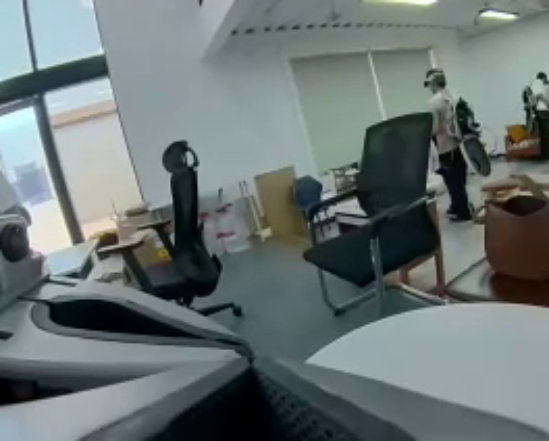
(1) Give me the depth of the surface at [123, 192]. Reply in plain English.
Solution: The surface at [123, 192] sits about 12.2 feet away.
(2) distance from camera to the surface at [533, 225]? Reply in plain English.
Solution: Its depth is about 2.5 feet.
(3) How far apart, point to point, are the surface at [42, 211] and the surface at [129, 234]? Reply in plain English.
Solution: Best guess: 4.5 feet.
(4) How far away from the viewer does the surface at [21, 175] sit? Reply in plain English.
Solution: Its depth is about 10.5 feet.
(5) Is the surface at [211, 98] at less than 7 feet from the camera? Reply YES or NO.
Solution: NO
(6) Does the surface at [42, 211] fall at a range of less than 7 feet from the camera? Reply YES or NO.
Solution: NO
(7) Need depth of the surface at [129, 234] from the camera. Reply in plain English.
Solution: Close to 10.3 feet.
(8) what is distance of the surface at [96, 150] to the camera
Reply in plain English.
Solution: 11.7 feet from the camera.
